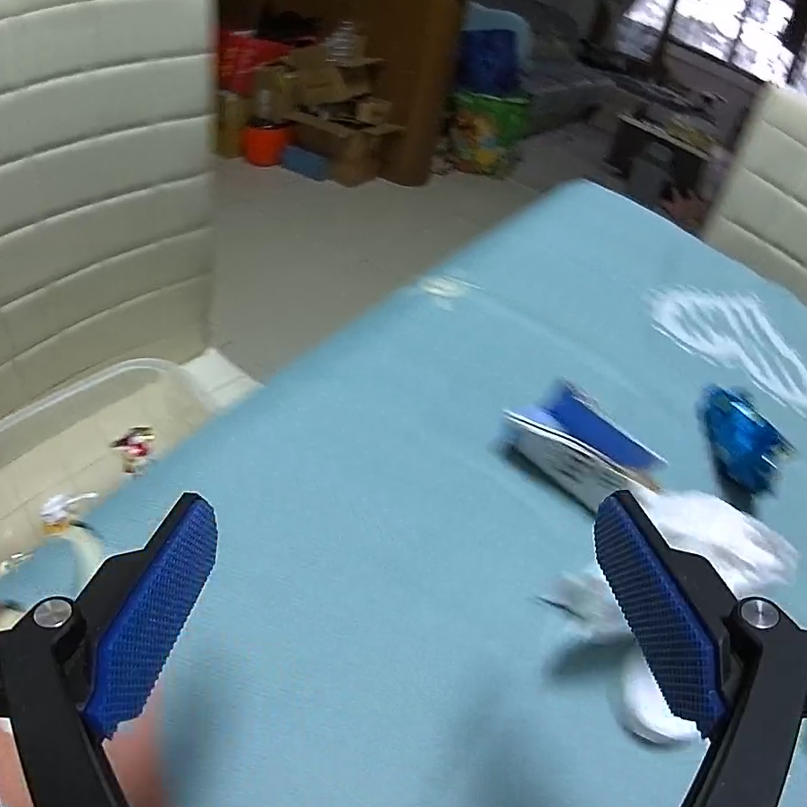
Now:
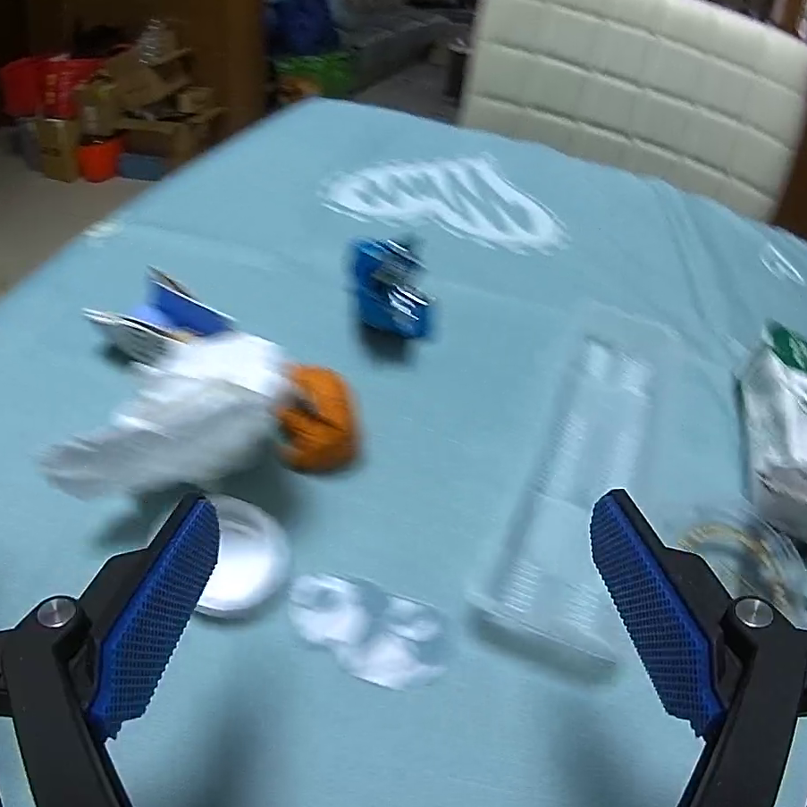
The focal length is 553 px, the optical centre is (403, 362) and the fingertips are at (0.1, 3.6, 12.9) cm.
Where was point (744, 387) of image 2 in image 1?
out of view
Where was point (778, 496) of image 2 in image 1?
out of view
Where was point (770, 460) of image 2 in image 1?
out of view
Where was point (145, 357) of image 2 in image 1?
[570, 478]
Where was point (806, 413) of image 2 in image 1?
out of view
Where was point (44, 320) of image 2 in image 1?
[418, 390]
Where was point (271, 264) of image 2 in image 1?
[632, 386]
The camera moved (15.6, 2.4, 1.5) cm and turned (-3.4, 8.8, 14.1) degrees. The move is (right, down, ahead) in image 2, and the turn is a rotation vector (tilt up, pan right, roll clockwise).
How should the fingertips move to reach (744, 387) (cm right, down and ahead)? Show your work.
Same point in image 1: out of view, so can't triangulate
Estimated depth: about 24.8 cm
Right of the camera: about 17.8 cm
Down from the camera: about 1.3 cm
Offset = (right, down, depth) - fingertips = (17.8, 1.3, 24.8) - (0.1, 3.6, 12.9) = (17.7, -2.3, 11.9) cm
Between the fingers? no
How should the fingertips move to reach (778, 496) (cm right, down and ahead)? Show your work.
Same point in image 1: out of view, so can't triangulate
Estimated depth: about 18.1 cm
Right of the camera: about 15.2 cm
Down from the camera: about 5.4 cm
Offset = (right, down, depth) - fingertips = (15.2, 5.4, 18.1) - (0.1, 3.6, 12.9) = (15.1, 1.8, 5.2) cm
Between the fingers? no
